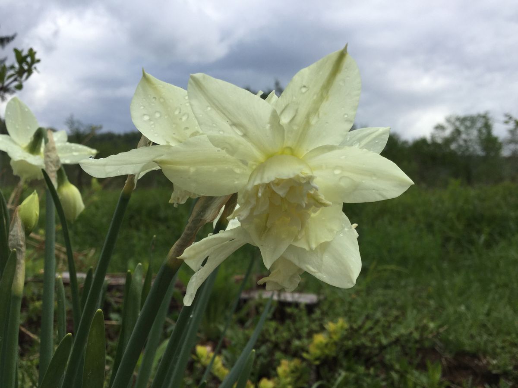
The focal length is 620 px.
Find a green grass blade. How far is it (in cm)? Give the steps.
Position in the image: (67, 251)
Opposite edges: (43, 170), (75, 331)
Apparent size = √((75 - 43)² + (331 - 170)²) = 164 px
True size ≈ 7.9 cm
Depth = focal length × true size / apparent size = 620 × 7.9 / 164 = 29.9 cm
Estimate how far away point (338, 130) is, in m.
0.233
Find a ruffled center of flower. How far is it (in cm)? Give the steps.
Position in the image: (279, 196)
Opposite edges: (240, 220), (313, 175)
Apparent size = √((313 - 240)² + (220 - 175)²) = 86 px
True size ≈ 3.1 cm
Depth = focal length × true size / apparent size = 620 × 3.1 / 86 = 22.3 cm
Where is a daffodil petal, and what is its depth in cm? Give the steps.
Position in the image: (355, 174)
Opposite edges: (303, 158), (409, 186)
Apparent size = √((409 - 303)² + (186 - 158)²) = 110 px
True size ≈ 4.1 cm
Depth = focal length × true size / apparent size = 620 × 4.1 / 110 = 23.1 cm
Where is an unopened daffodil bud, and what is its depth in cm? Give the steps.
Position in the image: (69, 197)
Opposite edges: (60, 168), (75, 220)
Apparent size = √((75 - 60)² + (220 - 168)²) = 54 px
True size ≈ 3.2 cm
Depth = focal length × true size / apparent size = 620 × 3.2 / 54 = 36.7 cm
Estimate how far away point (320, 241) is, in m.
0.230
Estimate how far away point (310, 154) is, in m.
0.234
